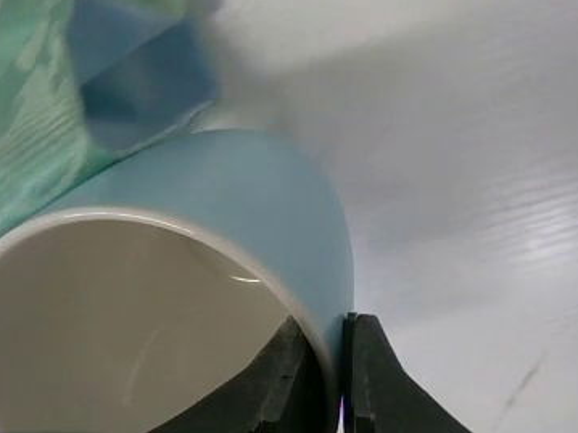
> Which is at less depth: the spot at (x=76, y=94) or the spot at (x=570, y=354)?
The spot at (x=76, y=94).
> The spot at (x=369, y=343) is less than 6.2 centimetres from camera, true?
No.
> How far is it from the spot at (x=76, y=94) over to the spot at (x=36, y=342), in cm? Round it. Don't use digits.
Seven centimetres.
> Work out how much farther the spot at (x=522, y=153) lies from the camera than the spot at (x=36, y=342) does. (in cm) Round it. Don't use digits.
Nine centimetres.
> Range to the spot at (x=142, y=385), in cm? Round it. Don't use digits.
Seventeen centimetres.
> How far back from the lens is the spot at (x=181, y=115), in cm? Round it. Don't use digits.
Twenty-four centimetres.
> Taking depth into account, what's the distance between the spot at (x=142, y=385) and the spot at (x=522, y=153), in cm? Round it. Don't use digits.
Seventeen centimetres.
